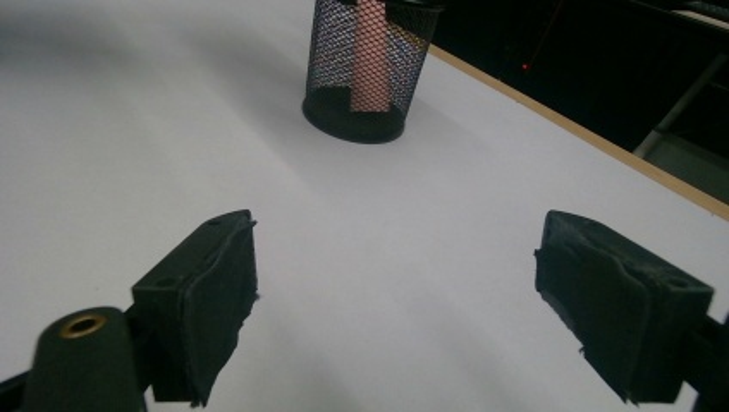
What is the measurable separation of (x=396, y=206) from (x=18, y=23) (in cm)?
34.0

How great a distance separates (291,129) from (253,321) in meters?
0.156

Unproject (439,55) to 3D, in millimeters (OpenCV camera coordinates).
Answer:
(111, -221, 548)

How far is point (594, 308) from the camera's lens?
0.077 m

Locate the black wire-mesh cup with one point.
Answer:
(365, 69)

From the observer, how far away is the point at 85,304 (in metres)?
0.141

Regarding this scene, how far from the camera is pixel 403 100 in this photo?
268 mm

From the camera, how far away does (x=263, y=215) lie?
0.197 metres

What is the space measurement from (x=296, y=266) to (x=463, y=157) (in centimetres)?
17.3

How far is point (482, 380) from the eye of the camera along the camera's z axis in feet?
0.499

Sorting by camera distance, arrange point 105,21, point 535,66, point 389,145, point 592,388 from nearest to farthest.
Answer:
point 592,388 < point 389,145 < point 105,21 < point 535,66

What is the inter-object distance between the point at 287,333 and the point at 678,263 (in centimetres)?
25.6

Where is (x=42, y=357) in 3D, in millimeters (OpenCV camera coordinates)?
(-45, 21, 52)

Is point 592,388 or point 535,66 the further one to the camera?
point 535,66

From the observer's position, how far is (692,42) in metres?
0.810

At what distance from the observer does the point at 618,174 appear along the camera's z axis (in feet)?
1.078

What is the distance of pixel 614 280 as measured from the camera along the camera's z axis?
0.234 feet

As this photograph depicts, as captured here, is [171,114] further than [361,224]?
Yes
